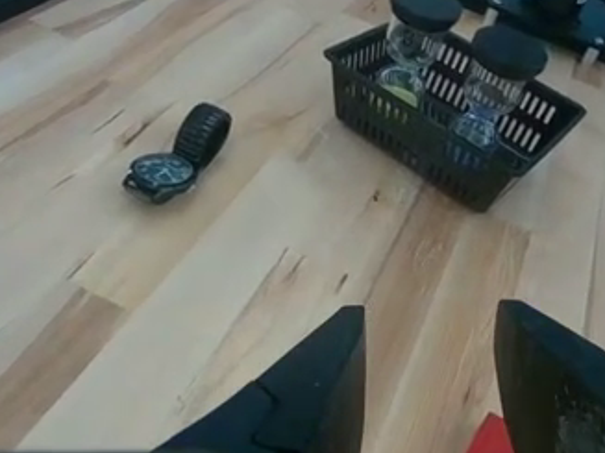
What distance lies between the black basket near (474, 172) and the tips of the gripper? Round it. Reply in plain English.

Close to 11 inches.

